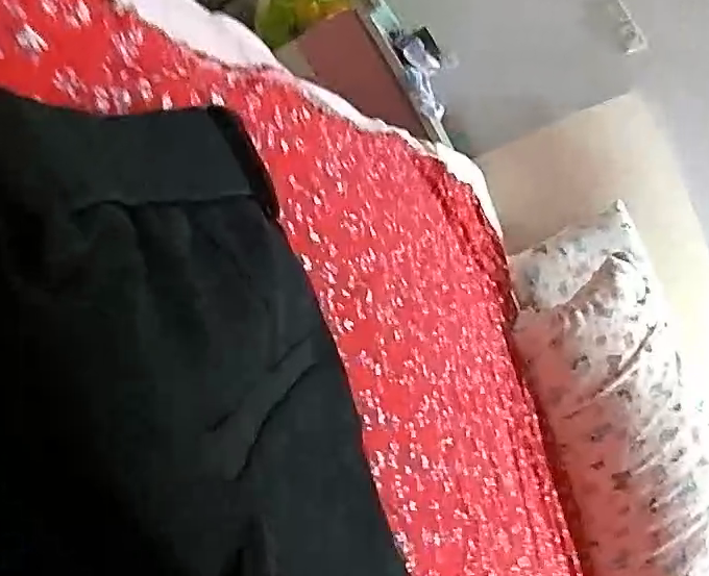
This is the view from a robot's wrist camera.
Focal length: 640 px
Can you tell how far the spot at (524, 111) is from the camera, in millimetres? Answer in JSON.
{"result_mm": 1830}

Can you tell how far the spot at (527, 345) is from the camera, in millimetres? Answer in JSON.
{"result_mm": 1127}

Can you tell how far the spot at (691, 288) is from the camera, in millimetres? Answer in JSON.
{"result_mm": 1655}

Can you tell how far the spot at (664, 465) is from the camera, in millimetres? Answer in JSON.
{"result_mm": 1059}

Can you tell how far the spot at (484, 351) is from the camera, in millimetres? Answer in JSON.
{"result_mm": 894}

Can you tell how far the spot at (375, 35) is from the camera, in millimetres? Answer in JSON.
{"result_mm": 1564}

